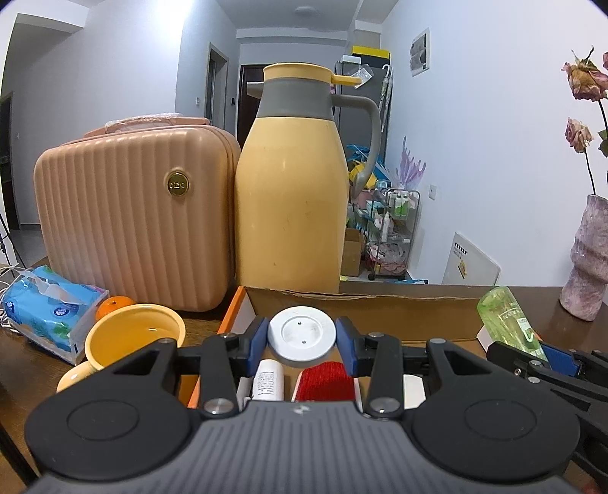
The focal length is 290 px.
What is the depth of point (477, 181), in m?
1.124
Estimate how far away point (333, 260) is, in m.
0.344
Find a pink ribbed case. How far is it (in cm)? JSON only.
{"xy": [133, 220], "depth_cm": 28.5}
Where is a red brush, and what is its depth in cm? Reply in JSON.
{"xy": [325, 382], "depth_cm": 22.3}
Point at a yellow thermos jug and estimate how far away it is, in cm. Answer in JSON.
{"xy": [291, 198], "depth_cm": 28.9}
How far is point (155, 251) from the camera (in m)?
0.302
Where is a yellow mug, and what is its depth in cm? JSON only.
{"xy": [133, 338], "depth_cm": 23.4}
